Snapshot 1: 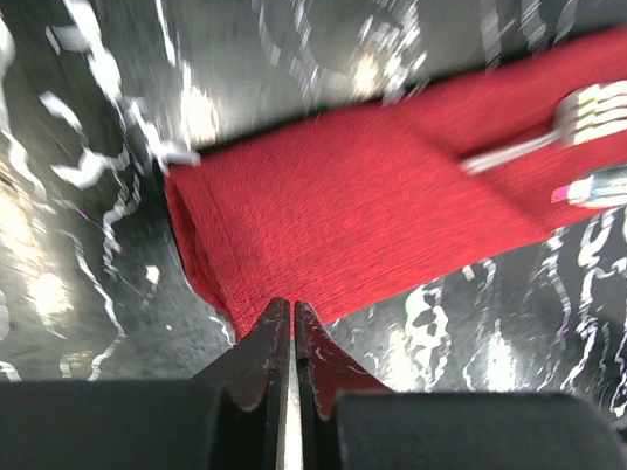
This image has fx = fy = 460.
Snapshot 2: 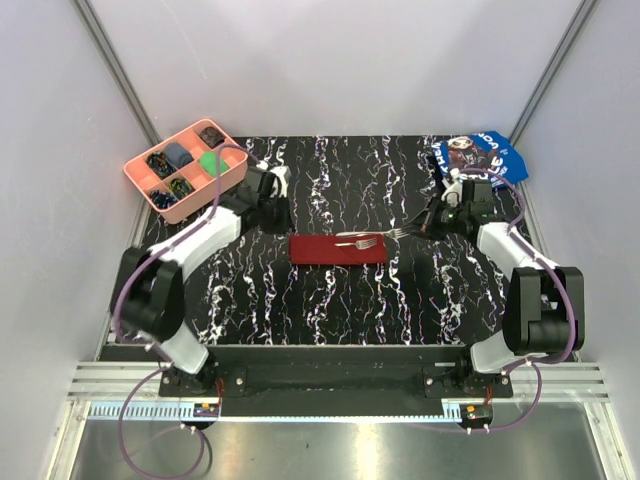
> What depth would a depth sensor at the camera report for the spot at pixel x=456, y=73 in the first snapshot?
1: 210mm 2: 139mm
1
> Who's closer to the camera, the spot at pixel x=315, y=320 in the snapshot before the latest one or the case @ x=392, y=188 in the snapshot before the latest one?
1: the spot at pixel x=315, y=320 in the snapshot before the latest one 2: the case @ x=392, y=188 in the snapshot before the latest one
1
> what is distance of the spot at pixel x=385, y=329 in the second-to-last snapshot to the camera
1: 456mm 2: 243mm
2
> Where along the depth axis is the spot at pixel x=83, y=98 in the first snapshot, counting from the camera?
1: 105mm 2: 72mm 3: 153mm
3
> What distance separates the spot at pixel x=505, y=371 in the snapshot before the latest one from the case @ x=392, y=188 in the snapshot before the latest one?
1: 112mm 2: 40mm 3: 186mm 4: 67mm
3
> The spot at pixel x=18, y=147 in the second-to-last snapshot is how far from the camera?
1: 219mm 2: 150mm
2
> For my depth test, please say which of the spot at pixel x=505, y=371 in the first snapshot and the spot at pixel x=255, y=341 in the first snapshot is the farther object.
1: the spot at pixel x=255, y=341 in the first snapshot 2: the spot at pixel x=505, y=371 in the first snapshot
2
